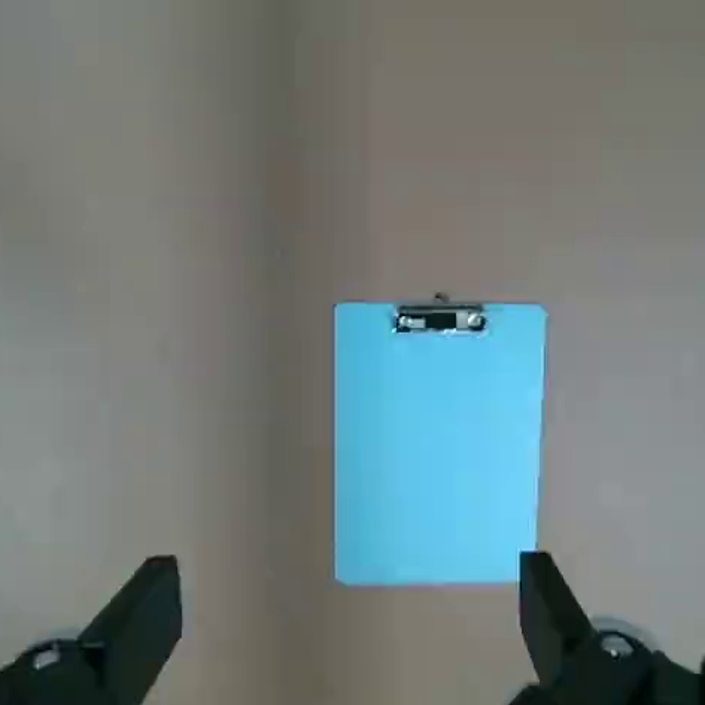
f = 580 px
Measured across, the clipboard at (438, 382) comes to 22.3 centimetres.
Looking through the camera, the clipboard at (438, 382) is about 61.6 centimetres away.
